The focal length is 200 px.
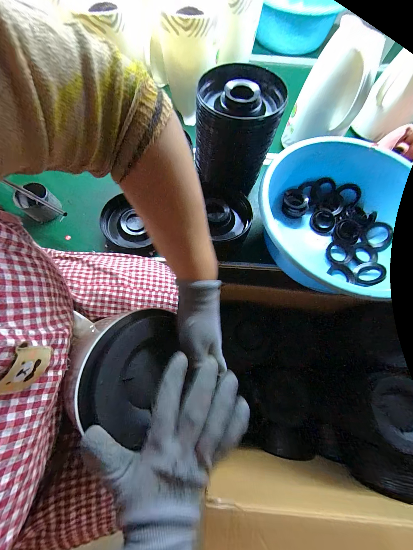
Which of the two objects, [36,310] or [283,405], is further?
[283,405]

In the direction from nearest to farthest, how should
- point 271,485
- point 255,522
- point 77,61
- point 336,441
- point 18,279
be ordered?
1. point 77,61
2. point 18,279
3. point 255,522
4. point 271,485
5. point 336,441

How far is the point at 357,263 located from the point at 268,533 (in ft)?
1.849

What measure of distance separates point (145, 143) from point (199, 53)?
58.6 cm

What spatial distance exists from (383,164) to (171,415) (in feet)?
2.188

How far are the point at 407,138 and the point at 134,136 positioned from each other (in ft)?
2.369

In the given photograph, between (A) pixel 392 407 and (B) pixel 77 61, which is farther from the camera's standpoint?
(A) pixel 392 407

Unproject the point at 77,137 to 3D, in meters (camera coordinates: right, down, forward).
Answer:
(-0.106, -0.112, 0.167)

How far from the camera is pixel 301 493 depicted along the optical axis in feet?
1.341

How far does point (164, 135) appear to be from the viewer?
0.636 feet

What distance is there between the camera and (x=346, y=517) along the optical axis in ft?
1.180

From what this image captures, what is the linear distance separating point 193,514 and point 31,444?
0.152 m

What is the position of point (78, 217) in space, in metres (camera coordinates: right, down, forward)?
(-0.337, -0.153, 0.538)

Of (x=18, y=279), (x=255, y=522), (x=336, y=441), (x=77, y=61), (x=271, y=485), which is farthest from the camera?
(x=336, y=441)

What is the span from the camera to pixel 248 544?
35.8 centimetres

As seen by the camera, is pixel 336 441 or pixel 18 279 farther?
pixel 336 441

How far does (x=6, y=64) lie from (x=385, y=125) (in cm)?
89.7

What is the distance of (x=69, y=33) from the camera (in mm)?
146

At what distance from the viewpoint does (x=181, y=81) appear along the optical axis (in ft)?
2.238

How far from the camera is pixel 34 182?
0.473 meters

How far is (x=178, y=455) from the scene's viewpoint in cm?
18.7

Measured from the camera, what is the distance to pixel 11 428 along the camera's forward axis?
152 millimetres

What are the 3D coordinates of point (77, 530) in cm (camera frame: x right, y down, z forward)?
(-16.2, 32.0, 25.5)
